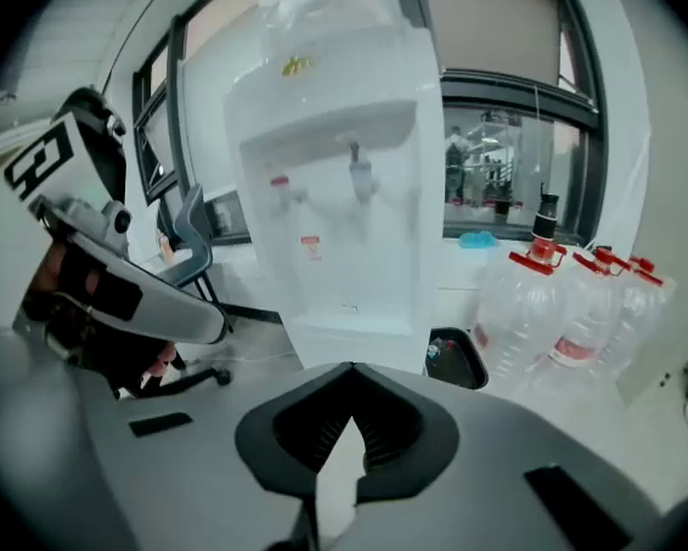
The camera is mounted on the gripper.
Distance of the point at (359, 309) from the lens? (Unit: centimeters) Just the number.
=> 34.2
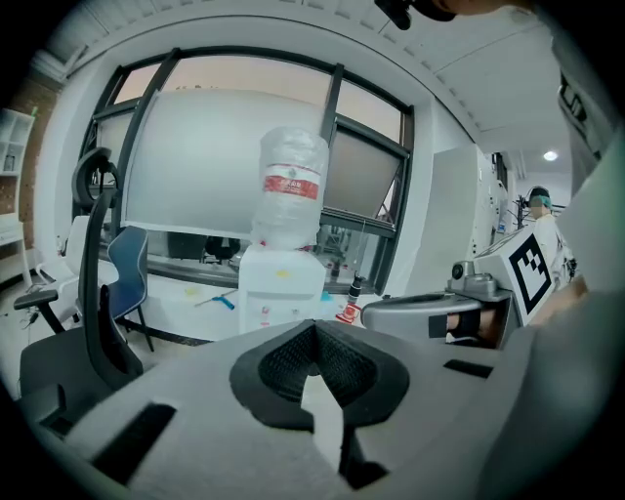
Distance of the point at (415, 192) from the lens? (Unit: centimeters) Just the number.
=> 120.3
